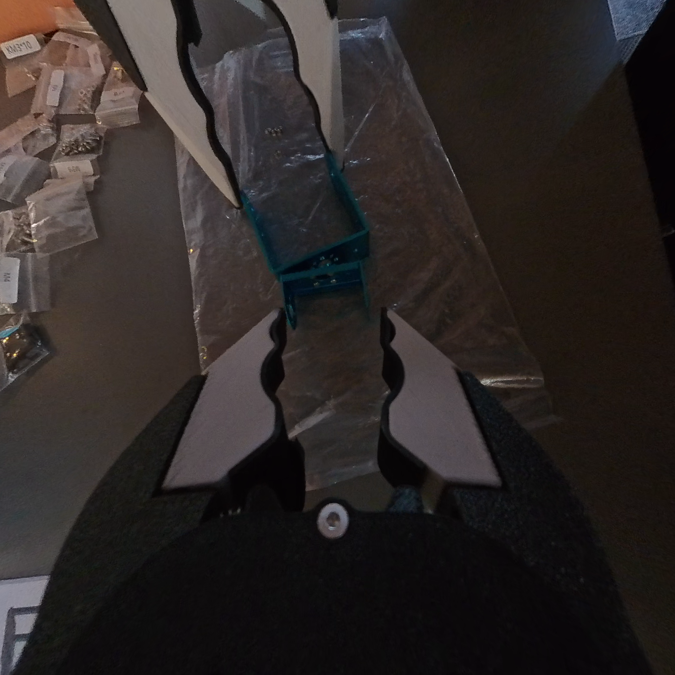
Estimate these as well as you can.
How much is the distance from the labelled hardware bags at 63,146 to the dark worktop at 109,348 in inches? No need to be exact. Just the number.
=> 7
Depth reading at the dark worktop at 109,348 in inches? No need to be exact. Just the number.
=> 7
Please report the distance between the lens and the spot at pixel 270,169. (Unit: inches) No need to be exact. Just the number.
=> 8
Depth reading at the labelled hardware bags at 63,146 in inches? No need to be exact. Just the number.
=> 9
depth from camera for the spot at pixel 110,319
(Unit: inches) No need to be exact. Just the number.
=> 7
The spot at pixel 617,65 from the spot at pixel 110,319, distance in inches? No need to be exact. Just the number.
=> 14
